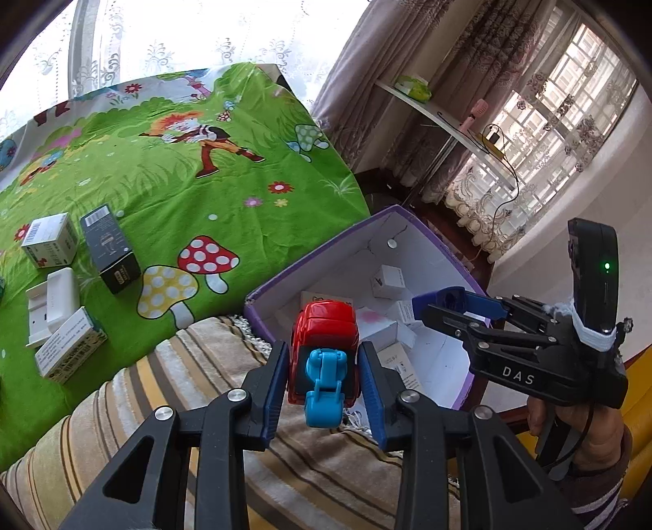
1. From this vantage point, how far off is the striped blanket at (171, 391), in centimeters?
11.6
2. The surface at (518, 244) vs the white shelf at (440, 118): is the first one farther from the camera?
yep
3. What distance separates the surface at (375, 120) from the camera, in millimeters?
1034
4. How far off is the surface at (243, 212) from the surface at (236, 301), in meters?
0.114
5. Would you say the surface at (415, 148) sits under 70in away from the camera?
yep
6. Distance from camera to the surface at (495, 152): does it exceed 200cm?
nope
